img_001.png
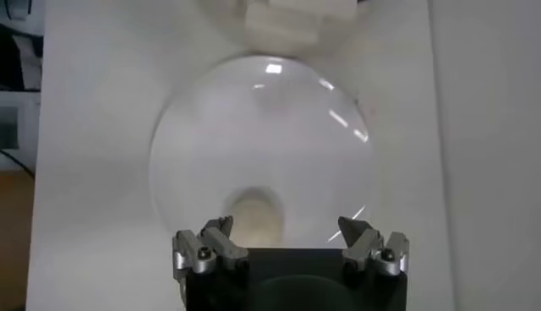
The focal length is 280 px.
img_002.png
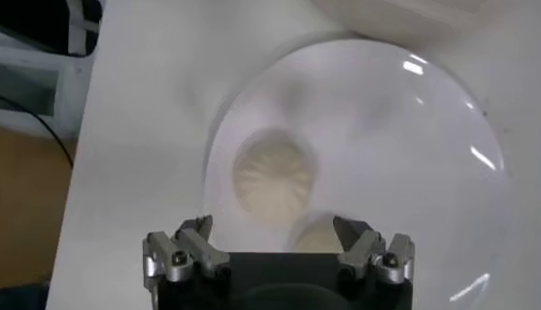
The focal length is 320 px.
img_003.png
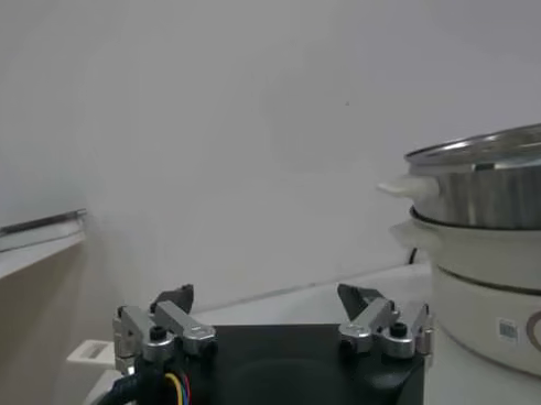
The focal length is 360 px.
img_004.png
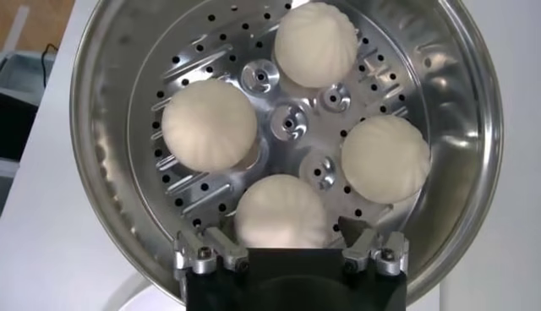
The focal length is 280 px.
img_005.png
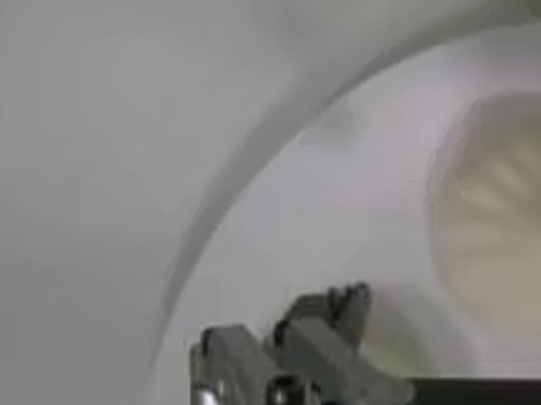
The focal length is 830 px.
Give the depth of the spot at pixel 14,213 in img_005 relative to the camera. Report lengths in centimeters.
35.3

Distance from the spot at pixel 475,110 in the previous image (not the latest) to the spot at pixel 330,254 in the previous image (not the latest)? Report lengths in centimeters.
15.6

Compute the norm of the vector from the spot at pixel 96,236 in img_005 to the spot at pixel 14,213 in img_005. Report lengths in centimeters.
3.3

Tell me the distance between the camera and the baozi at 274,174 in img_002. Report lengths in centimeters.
30.9

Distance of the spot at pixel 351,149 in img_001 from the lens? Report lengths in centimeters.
42.3

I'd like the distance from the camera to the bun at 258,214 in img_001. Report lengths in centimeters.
37.1

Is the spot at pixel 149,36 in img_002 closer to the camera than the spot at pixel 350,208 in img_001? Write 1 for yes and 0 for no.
1

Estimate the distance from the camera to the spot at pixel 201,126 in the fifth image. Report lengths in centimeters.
34.2

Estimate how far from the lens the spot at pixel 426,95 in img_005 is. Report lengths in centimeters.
30.6

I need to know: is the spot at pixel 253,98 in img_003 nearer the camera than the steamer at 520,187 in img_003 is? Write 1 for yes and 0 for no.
0

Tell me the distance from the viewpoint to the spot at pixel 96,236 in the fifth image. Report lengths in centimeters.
34.6

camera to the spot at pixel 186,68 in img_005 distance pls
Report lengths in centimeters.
34.5

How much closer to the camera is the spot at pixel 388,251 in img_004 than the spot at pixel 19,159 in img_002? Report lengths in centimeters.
84.3

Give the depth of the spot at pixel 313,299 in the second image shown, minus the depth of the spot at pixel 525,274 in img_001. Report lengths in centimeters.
-23.1

